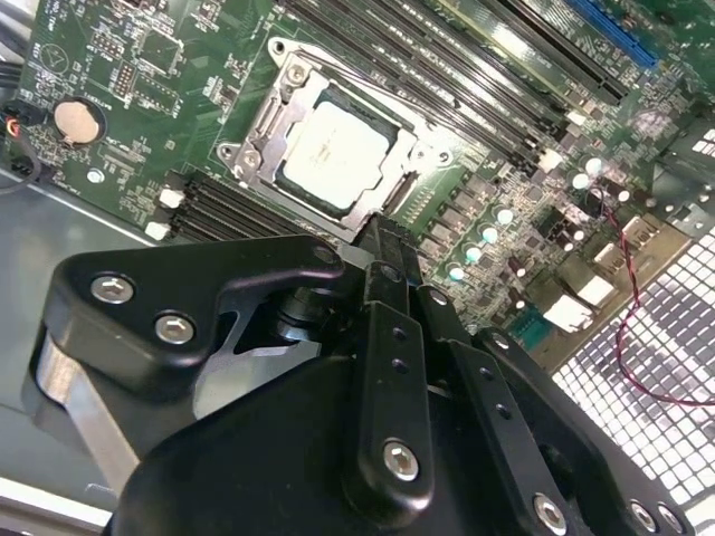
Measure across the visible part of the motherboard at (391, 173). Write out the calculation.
Actual size ≈ 32.4 cm
Opposite edges: (50, 173), (697, 173)
Size in the image = 697 - 50 = 647 px
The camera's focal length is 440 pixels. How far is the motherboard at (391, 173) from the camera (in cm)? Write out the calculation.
Distance from the camera = focal length · actual size / size in the image = 440 · 32.4 / 647 = 22.0 cm
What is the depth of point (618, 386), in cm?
21.2
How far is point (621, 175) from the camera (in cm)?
23.4
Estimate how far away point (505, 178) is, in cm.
23.4
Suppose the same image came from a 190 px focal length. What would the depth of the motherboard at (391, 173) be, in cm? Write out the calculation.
Distance from the camera = focal length · actual size / size in the image = 190 · 32.4 / 647 = 9.5 cm
